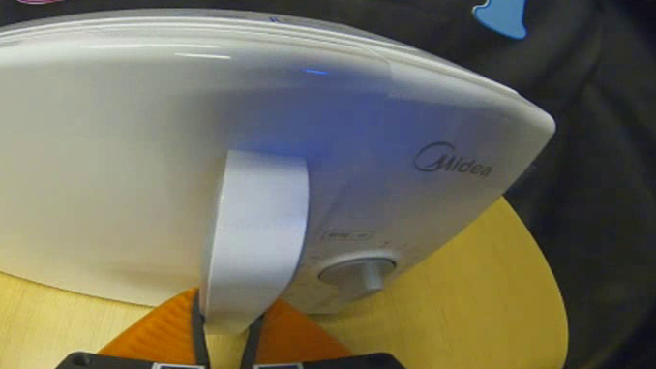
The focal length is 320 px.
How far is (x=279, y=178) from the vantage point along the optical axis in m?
0.089

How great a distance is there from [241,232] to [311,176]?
0.033 meters

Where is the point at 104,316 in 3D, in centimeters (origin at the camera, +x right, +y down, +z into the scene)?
(-15.7, 11.7, 16.7)

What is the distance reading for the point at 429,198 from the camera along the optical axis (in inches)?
4.99

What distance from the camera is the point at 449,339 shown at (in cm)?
26.2

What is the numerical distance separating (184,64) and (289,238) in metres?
0.060

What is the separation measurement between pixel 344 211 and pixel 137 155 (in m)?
0.079

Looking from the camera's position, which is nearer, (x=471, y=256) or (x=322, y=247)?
(x=322, y=247)

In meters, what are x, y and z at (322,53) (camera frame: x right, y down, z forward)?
(0.001, -0.039, 0.076)

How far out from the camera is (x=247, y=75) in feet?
0.233

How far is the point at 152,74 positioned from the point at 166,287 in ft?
0.480

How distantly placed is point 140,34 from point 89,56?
0.015 meters

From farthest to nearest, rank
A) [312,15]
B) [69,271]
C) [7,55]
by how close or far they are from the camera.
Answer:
[312,15], [69,271], [7,55]

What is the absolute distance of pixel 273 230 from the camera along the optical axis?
0.275 feet

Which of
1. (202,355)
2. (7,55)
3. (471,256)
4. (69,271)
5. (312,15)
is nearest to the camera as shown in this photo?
(7,55)

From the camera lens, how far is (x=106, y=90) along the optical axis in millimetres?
63

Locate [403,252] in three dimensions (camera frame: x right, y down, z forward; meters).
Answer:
(0.043, 0.040, 0.161)

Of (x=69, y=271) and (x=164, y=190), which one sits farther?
(x=69, y=271)

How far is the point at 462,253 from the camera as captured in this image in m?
0.363

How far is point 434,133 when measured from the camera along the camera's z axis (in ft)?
0.324

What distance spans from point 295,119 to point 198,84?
0.028 metres

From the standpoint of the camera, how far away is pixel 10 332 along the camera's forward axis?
114mm

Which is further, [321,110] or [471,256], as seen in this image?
[471,256]
